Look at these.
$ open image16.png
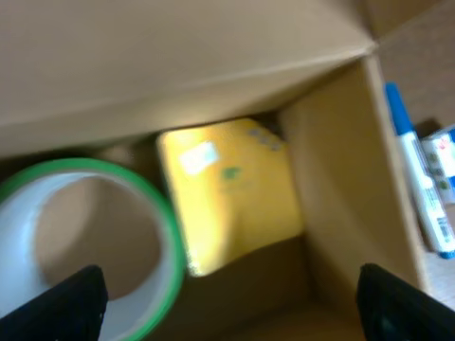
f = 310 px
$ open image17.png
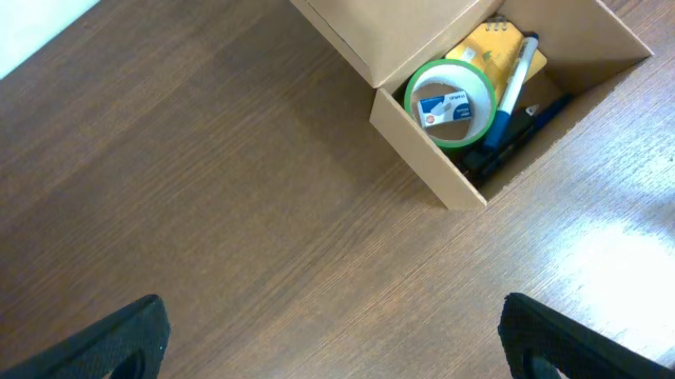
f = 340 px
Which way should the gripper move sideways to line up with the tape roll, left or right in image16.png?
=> left
